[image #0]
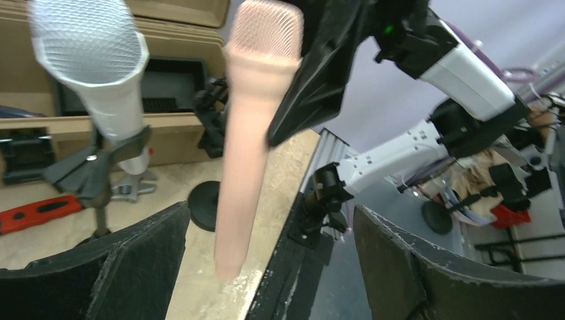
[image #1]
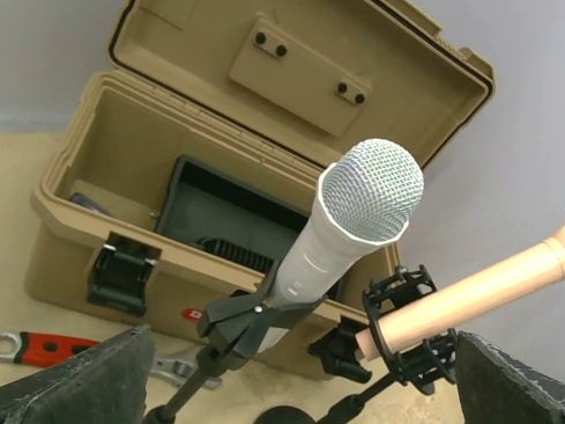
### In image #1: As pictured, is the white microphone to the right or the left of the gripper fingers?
right

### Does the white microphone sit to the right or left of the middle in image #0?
left

